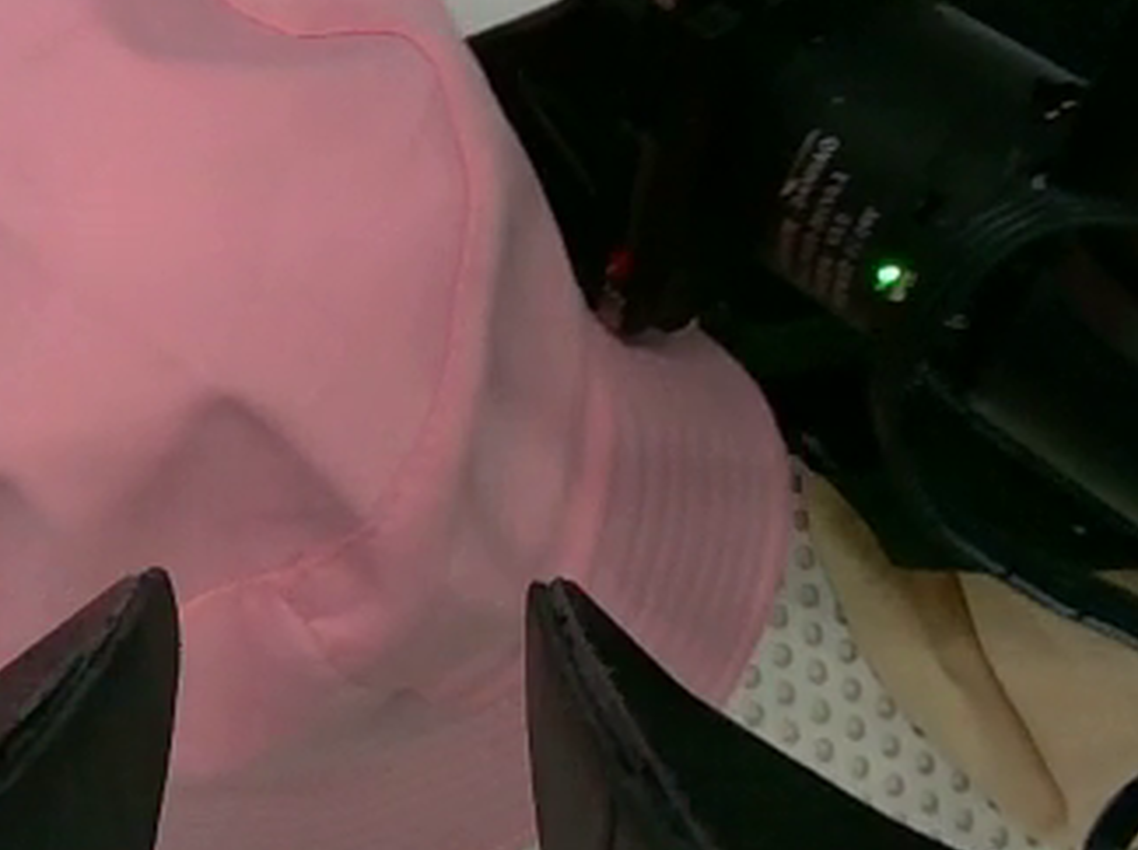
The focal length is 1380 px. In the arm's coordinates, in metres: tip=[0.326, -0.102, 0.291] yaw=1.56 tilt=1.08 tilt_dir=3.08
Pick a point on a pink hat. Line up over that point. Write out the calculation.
Pink hat: at (47, 218)
Spot straight below the gripper: (338, 631)
Error right in the picture: about -0.042 m
Error up in the picture: about 0.054 m
Picture right, in the arm's axes = (cos(yaw), sin(yaw)) = (cos(1.56), sin(1.56)) = (0.011, 1.000)
Picture up, in the arm's axes = (-sin(yaw), cos(yaw)) = (-1.000, 0.011)
Move = error right * picture right + error up * picture up = -0.042 * (0.011, 1.000) + 0.054 * (-1.000, 0.011) = (-0.054, -0.041) m
New position = tip + move = (0.326, -0.102) + (-0.054, -0.041) = (0.272, -0.143) m
Length of the move = sqrt((-0.054)^2 + (-0.041)^2) = 0.068 m
Lined up before the move (within 0.02 m)? 0.068 >= 0.02, so no
